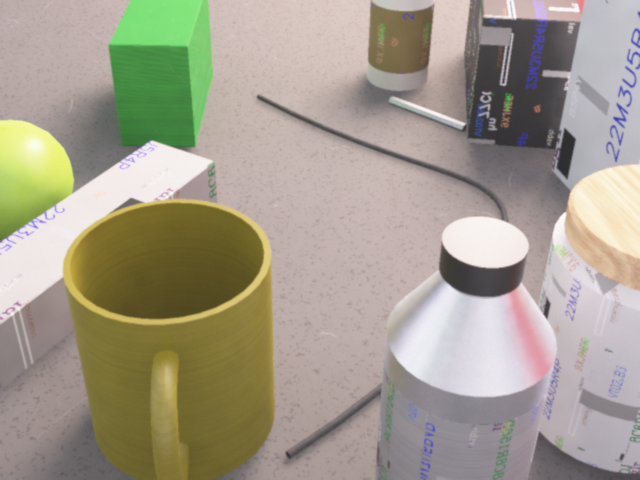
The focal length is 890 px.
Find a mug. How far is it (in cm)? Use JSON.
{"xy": [201, 349], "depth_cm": 35.9}
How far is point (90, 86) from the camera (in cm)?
72.3
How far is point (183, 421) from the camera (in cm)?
38.0
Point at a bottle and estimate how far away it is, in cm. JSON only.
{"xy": [466, 364], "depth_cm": 31.2}
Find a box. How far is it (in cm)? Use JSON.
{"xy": [518, 70], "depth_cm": 61.8}
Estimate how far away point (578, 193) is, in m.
0.384
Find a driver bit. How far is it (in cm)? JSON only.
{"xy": [427, 114], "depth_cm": 68.3}
